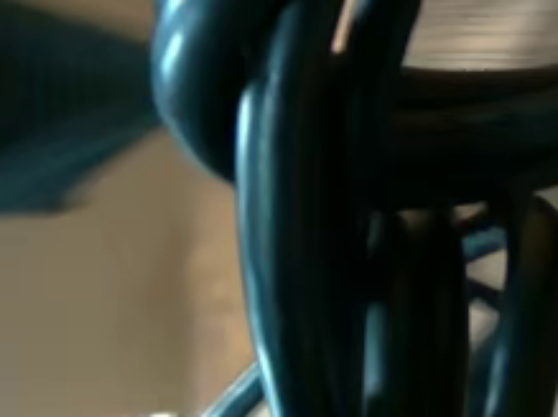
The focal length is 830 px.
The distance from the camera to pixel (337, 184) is 8 cm.
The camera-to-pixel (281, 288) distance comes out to 8 cm.
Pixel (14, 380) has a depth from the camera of 95 cm.
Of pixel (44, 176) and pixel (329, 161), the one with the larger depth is pixel (44, 176).
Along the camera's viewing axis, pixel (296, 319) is 8 cm out.
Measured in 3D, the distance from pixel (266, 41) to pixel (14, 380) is 94 cm.
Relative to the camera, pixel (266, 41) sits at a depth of 7 cm.
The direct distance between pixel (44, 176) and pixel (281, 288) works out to 17 cm.
